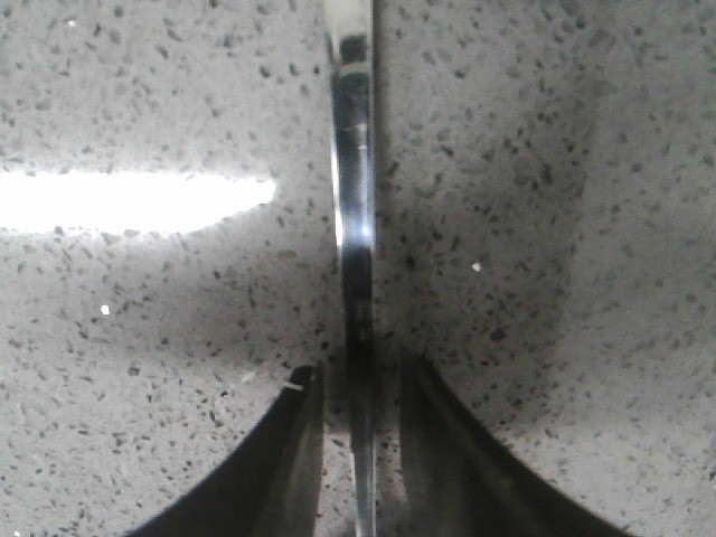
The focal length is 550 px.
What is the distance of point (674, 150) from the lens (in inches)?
4.43

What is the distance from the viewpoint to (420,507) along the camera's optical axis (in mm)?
97

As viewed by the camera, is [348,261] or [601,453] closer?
[348,261]

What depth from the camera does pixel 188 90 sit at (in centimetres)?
10.6

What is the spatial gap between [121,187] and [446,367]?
8.0 centimetres

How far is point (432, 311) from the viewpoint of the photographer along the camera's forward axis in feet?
0.401

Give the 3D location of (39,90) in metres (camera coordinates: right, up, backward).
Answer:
(-0.059, 0.031, -0.105)

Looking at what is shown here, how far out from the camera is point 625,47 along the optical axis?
0.347 feet

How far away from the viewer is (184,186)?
0.365 feet

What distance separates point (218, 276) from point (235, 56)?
1.76 inches

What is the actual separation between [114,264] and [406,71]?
0.072m

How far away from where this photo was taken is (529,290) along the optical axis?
0.121 metres

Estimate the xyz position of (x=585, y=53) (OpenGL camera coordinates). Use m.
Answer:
(0.044, 0.039, -0.106)

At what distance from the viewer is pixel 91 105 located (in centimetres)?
10.6

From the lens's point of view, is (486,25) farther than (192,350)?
No

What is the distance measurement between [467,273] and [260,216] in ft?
0.151

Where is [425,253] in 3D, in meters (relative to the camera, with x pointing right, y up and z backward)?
(0.015, 0.000, -0.118)

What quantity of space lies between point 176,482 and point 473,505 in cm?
9.3

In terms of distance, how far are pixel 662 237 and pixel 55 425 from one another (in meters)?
0.142

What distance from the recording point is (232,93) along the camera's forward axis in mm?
106
